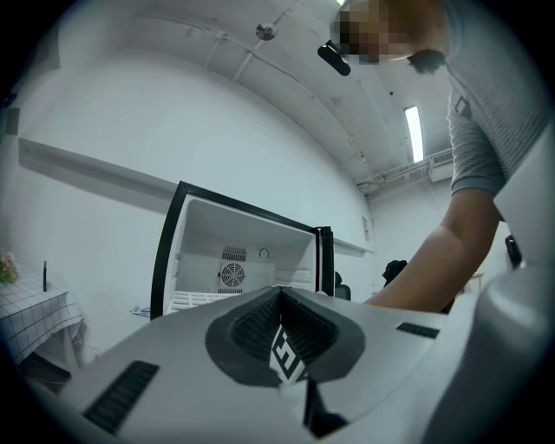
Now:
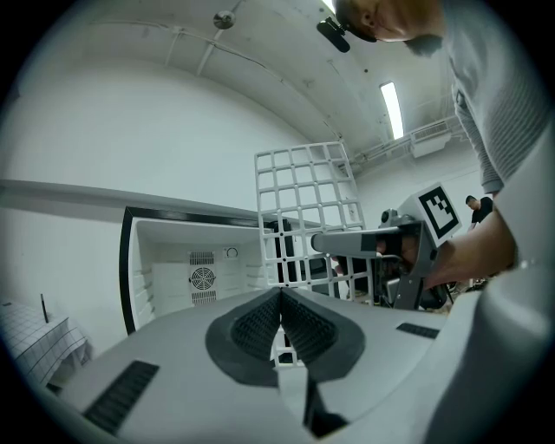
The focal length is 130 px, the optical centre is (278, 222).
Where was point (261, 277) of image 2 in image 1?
[294, 281]
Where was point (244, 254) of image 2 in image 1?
[275, 257]
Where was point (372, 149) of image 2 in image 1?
[391, 170]
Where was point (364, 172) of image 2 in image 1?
[382, 192]
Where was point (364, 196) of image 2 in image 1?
[380, 217]
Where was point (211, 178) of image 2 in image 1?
[241, 179]
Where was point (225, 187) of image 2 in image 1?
[253, 191]
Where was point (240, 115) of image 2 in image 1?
[272, 125]
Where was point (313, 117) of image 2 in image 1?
[338, 135]
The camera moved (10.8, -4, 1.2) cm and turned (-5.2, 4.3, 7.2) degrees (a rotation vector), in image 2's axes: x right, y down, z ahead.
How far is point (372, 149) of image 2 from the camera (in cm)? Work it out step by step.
Same point in image 1: (391, 170)
Lens distortion: too large to triangulate
Depth ≈ 243.0 cm
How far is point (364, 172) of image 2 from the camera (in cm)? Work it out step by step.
Same point in image 1: (382, 192)
Lens distortion: too large to triangulate
Depth ≈ 314.6 cm
